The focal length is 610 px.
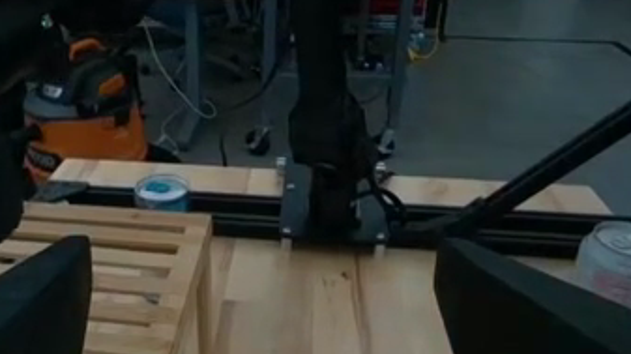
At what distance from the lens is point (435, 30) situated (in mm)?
4837

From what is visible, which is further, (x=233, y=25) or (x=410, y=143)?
(x=233, y=25)

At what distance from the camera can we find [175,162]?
2544mm

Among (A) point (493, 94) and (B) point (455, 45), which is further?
(B) point (455, 45)

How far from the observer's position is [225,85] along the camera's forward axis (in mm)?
3549

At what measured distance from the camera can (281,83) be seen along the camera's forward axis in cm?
349.7

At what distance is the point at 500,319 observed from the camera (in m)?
0.094

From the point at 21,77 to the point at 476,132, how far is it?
3.101 meters

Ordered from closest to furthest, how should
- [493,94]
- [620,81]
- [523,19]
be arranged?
[493,94] < [620,81] < [523,19]

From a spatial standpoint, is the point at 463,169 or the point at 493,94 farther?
the point at 493,94

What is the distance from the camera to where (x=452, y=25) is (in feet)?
16.773

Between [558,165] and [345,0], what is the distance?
0.289 m

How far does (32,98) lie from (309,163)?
5.881 ft

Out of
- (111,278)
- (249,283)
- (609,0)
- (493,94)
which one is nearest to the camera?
(111,278)

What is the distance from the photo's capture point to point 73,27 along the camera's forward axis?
323 mm

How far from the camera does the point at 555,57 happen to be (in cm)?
450.5

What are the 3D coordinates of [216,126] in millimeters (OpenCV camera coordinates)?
(-512, -258, 3055)

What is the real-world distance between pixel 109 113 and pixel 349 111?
172.7 cm

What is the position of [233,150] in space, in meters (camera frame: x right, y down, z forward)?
(-0.393, -0.123, 2.824)

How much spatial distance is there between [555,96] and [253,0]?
1860 mm

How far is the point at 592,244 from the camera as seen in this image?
54.8 cm

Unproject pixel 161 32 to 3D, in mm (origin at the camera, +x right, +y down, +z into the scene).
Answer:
(-901, -844, 3447)

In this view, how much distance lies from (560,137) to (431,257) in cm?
273.9
